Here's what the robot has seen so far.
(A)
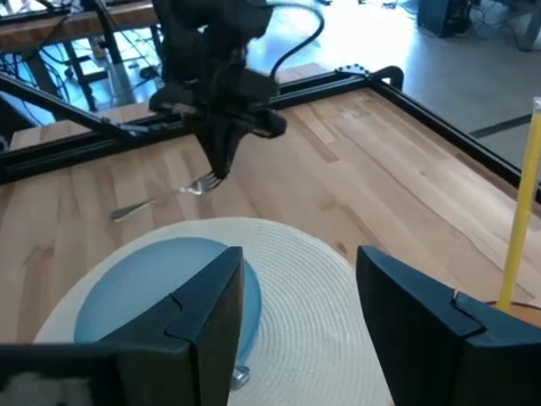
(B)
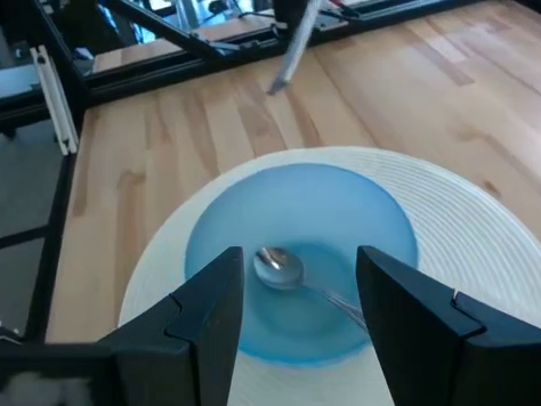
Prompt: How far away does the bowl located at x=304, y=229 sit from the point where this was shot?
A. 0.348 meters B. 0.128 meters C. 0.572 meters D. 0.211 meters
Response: A.

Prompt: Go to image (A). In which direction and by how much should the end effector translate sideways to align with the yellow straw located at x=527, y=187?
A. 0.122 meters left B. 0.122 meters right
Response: B.

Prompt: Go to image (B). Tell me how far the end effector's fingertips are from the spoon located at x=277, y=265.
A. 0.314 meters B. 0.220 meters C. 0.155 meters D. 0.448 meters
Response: B.

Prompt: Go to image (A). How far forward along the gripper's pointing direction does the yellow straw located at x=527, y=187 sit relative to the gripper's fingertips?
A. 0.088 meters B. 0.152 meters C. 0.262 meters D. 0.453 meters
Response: A.

